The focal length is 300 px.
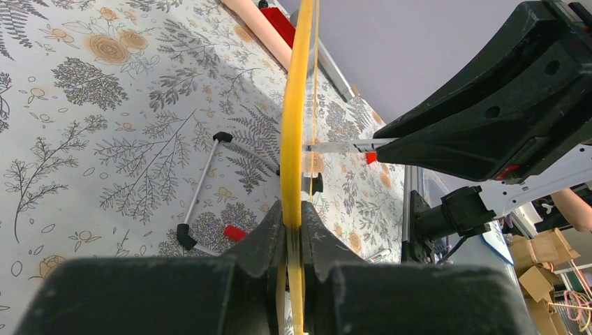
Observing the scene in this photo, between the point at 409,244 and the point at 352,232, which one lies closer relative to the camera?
the point at 352,232

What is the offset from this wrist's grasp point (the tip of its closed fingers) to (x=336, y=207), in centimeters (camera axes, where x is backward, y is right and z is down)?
(-32.6, 6.3, 4.0)

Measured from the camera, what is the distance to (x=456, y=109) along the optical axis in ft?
0.666

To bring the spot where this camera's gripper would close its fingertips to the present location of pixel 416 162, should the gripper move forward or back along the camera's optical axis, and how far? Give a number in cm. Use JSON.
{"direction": "forward", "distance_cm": 7.3}

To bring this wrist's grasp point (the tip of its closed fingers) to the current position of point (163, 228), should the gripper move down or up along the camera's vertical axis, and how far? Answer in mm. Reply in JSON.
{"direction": "down", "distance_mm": 35}

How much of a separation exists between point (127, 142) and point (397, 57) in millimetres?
663

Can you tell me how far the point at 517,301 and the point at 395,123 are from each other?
0.200 metres

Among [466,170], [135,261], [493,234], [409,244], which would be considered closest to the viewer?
[135,261]

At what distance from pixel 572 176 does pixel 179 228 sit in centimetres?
53.7

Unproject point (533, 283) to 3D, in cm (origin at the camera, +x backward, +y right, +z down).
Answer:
(-287.5, 228.3, 108.9)

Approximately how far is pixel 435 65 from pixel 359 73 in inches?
7.28

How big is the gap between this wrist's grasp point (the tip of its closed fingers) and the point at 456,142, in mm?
126

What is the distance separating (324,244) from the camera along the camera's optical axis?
89 mm

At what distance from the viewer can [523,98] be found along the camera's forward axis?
160 mm

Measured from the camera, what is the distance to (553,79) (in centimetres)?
14.7

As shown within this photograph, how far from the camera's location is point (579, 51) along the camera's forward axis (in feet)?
0.468

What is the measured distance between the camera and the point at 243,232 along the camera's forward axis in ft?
1.075

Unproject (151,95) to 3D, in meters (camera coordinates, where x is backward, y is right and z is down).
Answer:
(-0.337, -0.165, -0.085)

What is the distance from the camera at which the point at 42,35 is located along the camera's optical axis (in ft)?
0.931

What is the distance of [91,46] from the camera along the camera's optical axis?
314mm

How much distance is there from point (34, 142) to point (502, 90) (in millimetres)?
336

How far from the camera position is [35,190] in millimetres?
224

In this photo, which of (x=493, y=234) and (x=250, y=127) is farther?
(x=493, y=234)

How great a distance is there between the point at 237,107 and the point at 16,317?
31.4cm

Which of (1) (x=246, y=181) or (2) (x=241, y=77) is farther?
(2) (x=241, y=77)

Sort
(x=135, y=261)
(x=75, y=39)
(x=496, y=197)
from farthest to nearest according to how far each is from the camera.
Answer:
(x=496, y=197), (x=75, y=39), (x=135, y=261)

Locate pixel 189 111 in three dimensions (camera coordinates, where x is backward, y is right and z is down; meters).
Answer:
(-0.365, -0.132, -0.072)
